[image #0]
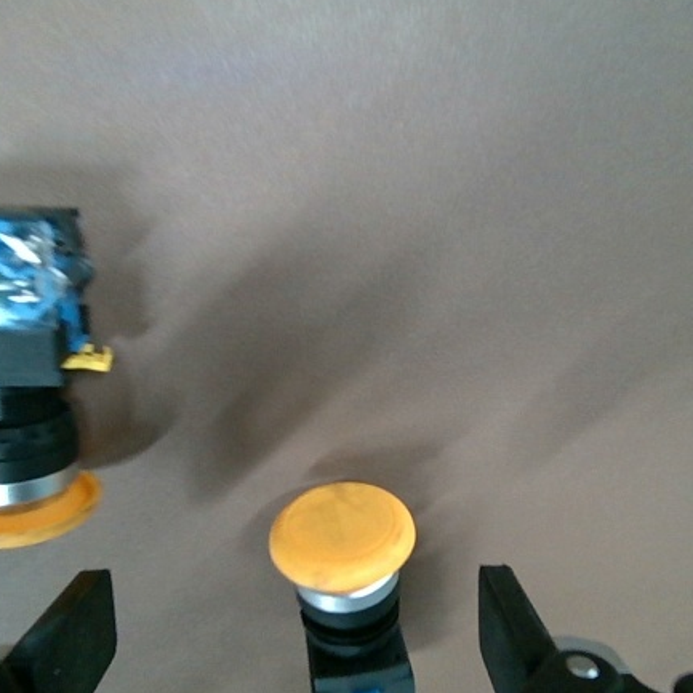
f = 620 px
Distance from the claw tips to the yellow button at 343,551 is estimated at 17 millimeters.
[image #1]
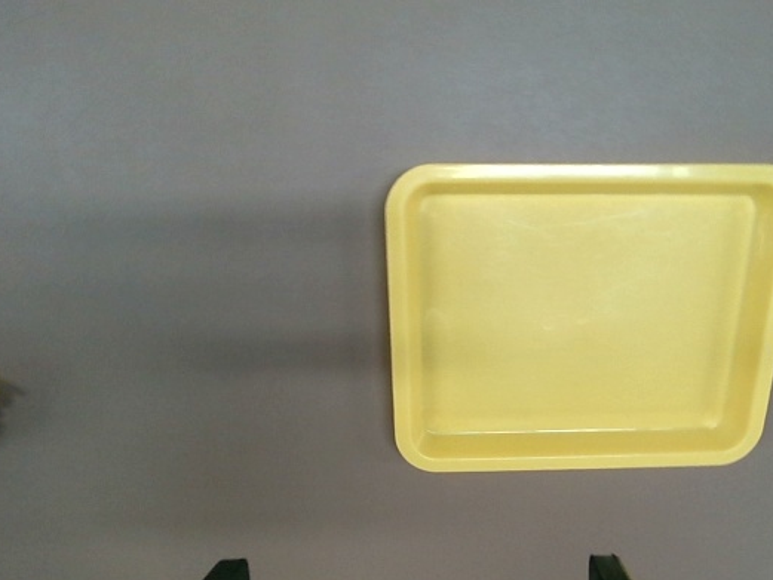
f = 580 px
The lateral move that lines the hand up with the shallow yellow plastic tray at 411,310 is 25 millimeters left.
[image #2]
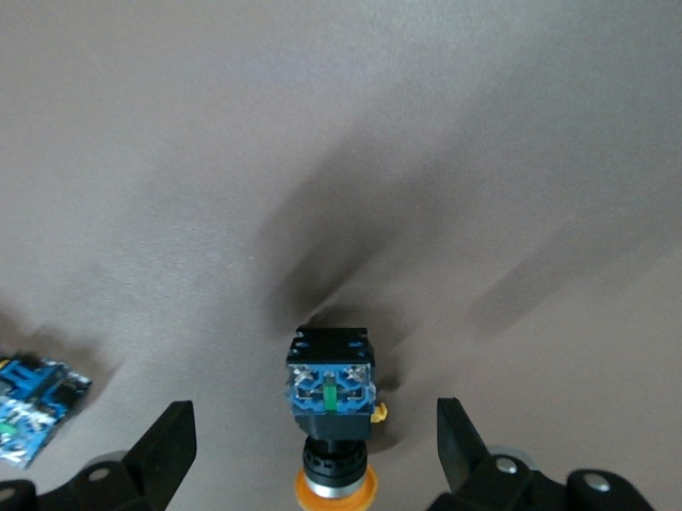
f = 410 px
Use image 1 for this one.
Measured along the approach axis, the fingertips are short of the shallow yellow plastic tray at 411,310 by 324 millimeters.
